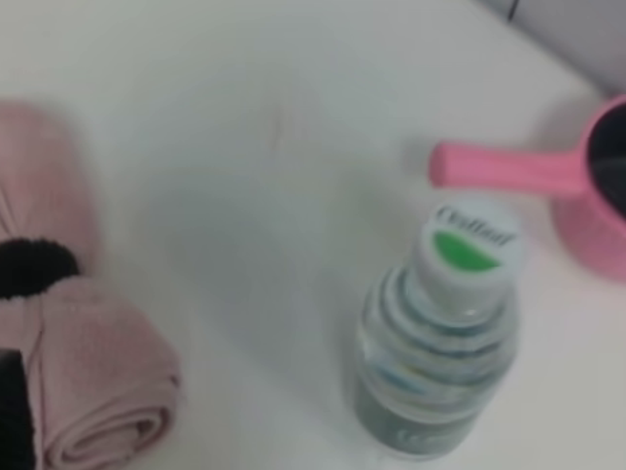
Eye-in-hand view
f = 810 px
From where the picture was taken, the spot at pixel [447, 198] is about forty-six centimetres away.
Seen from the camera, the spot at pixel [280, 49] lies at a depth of fifty-one centimetres.
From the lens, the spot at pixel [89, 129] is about forty-eight centimetres away.
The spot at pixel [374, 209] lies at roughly forty-six centimetres from the camera.
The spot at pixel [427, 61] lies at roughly fifty-one centimetres from the camera.
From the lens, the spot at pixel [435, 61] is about fifty-one centimetres away.
